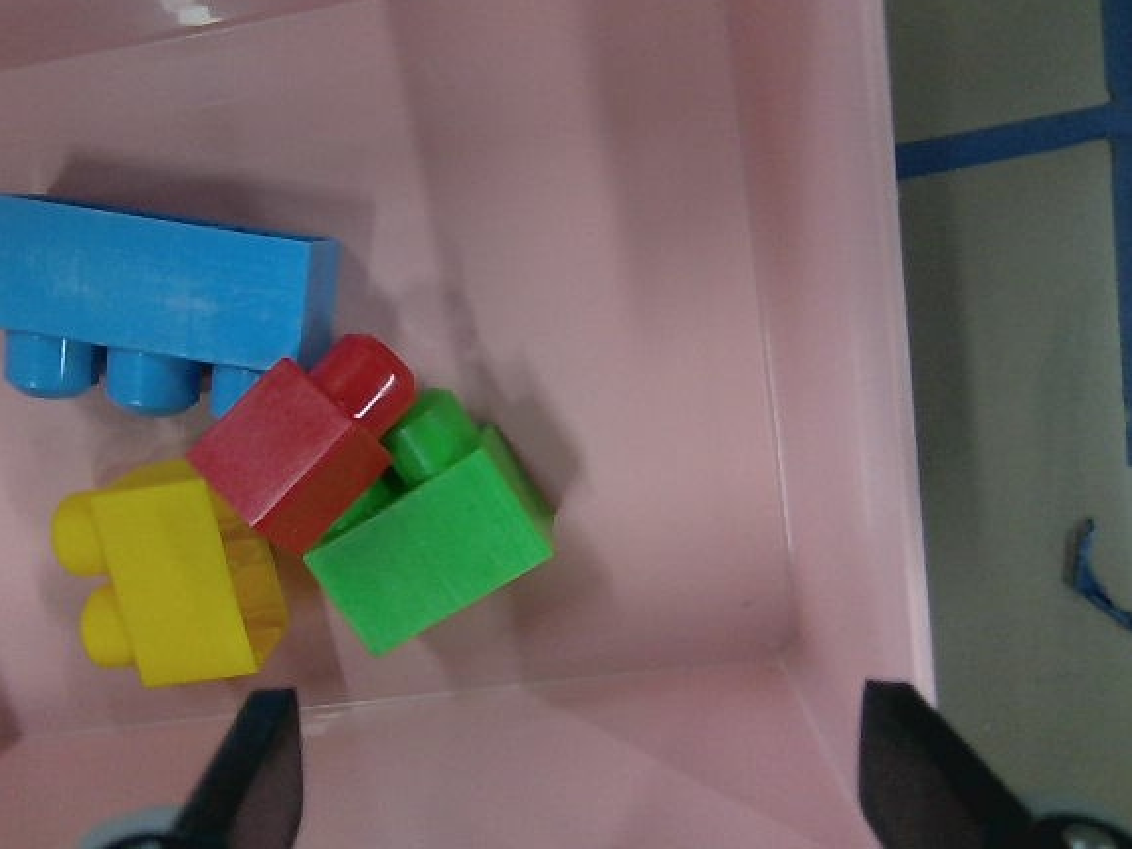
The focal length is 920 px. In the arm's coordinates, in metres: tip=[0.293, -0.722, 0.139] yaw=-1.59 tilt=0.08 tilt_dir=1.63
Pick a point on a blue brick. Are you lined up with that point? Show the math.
Blue brick: at (167, 295)
Spot straight below the gripper: (580, 505)
Offset right in the image ≈ -0.113 m
Offset up in the image ≈ 0.070 m
Image right, in the arm's axes = (cos(yaw), sin(yaw)) = (cos(-1.59), sin(-1.59)) = (-0.019, -1.000)
Image up, in the arm's axes = (-sin(yaw), cos(yaw)) = (1.000, -0.019)
Move = offset right × image right + offset up × image up = -0.113 × (-0.019, -1.000) + 0.070 × (1.000, -0.019) = (0.072, 0.112) m
New position = tip + move = (0.293, -0.722) + (0.072, 0.112) = (0.365, -0.610) m
Length of the move = √(0.072² + 0.112²) = 0.133 m
Lined up (within 0.02 m)? 0.133 ≥ 0.02, so no
